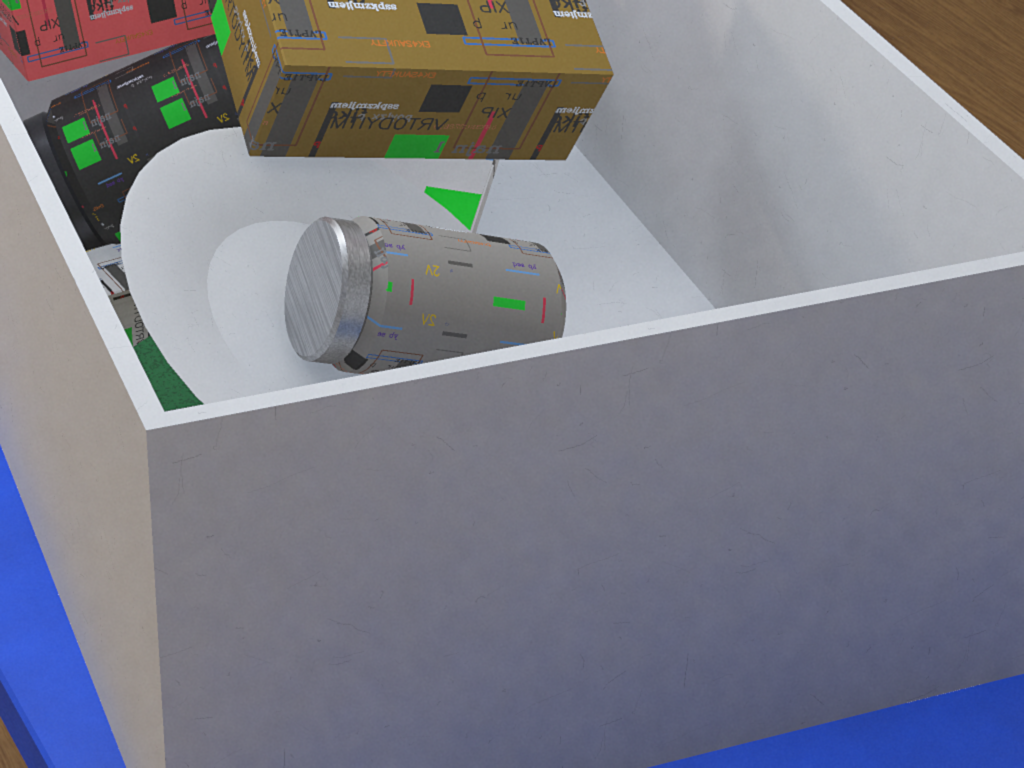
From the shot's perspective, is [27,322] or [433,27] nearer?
[27,322]

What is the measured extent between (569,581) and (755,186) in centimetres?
36.7

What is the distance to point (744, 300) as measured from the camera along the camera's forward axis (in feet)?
4.362

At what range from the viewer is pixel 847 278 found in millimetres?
1214

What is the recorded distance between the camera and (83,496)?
3.377 feet

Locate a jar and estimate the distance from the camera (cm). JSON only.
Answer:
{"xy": [415, 294], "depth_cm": 110.4}

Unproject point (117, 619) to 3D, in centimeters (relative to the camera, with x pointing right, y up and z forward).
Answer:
(-15.8, -9.4, 100.5)

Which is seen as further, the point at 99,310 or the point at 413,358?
the point at 413,358

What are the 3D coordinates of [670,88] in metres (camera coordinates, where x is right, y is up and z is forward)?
(0.087, 0.161, 1.370)

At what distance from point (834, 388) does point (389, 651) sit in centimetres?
20.2

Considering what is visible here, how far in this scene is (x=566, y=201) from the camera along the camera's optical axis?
1.460 meters

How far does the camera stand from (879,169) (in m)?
1.164

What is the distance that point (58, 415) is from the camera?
1.053m

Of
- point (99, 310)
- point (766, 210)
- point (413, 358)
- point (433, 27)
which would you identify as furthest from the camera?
point (766, 210)

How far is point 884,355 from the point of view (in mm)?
987

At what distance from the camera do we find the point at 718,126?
1321mm

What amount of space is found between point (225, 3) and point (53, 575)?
288mm

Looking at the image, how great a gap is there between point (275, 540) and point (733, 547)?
19.8 centimetres
